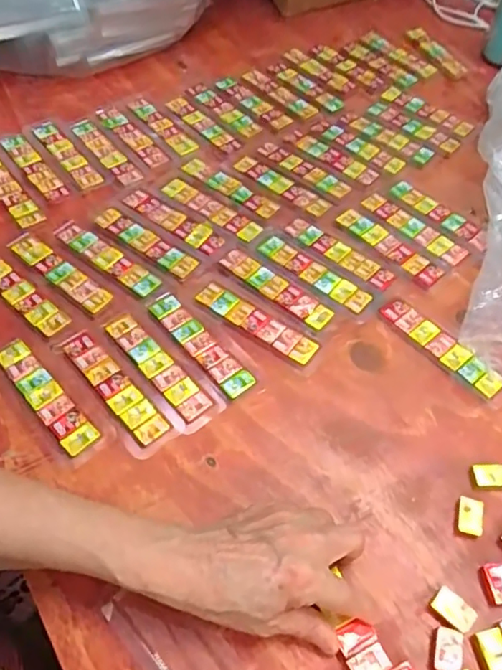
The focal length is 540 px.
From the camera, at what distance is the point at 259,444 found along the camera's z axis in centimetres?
42.3

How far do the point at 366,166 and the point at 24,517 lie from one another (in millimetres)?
498

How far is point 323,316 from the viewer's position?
0.489 meters

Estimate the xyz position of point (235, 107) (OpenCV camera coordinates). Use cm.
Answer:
(-1.9, -27.5, 67.1)

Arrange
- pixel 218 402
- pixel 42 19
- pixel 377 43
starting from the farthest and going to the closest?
pixel 377 43
pixel 42 19
pixel 218 402

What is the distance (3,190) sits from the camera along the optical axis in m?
0.569

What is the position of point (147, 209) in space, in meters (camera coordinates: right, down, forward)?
(-0.105, -0.127, 0.559)

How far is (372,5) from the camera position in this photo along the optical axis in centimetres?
83.0

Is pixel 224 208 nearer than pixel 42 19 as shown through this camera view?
Yes

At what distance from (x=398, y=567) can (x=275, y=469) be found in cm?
10.9

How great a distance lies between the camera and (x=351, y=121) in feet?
2.166

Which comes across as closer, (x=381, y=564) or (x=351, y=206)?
(x=381, y=564)

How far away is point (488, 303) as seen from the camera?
470mm

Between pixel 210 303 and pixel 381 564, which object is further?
pixel 210 303

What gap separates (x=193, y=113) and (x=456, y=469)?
0.494 m

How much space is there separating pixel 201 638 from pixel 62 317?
0.932 ft

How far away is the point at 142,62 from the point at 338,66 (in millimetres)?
260

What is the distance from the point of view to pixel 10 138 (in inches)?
24.32

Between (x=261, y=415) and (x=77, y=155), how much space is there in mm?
366

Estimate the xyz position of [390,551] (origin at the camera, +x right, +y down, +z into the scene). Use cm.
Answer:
(9.8, 15.3, 37.9)

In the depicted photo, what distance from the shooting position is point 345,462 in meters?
0.416

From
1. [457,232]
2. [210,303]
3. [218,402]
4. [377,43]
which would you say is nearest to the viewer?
[218,402]

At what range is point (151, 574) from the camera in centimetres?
30.8
